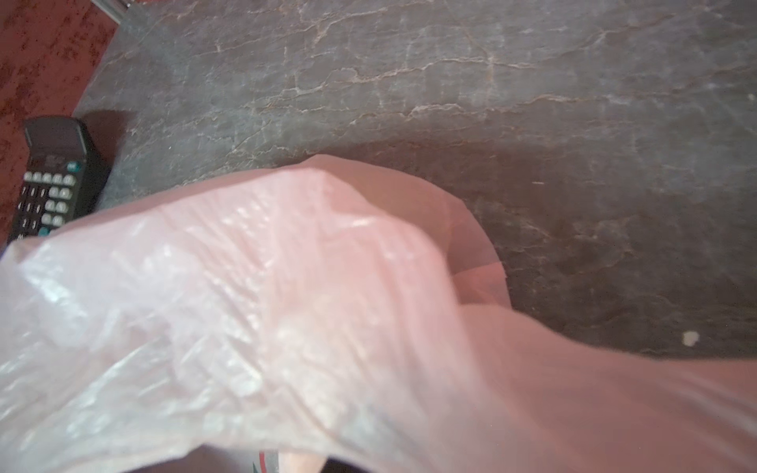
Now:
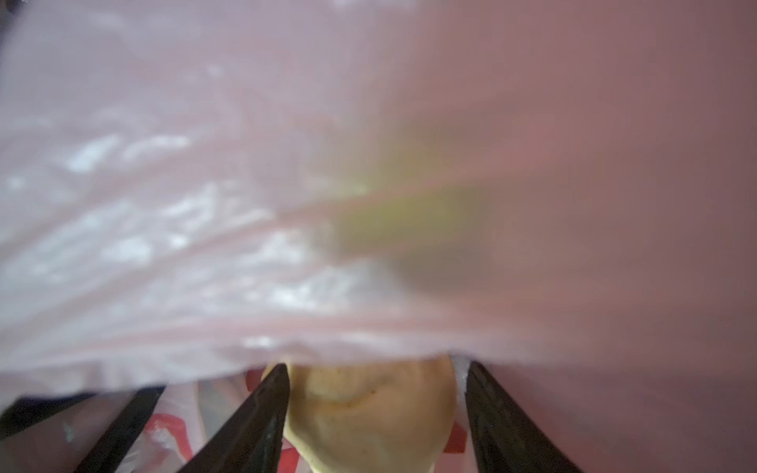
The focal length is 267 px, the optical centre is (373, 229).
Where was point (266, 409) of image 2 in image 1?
on the gripper
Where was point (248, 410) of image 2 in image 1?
on the gripper
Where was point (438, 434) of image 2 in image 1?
out of view
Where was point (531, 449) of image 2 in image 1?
on the gripper
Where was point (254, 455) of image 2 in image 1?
on the gripper
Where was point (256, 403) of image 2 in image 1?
on the gripper
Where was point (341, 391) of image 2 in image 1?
out of view
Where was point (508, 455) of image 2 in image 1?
on the gripper
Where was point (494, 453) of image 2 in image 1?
on the gripper
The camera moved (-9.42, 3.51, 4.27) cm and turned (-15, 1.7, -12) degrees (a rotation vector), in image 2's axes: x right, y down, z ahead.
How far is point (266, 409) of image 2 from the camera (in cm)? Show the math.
Same point in image 1: it moves with the camera, so can't triangulate
Depth by eye ≈ 7.6 cm
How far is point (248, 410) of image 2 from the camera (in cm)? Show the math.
Same point in image 1: it moves with the camera, so can't triangulate
Depth by eye ≈ 7.2 cm
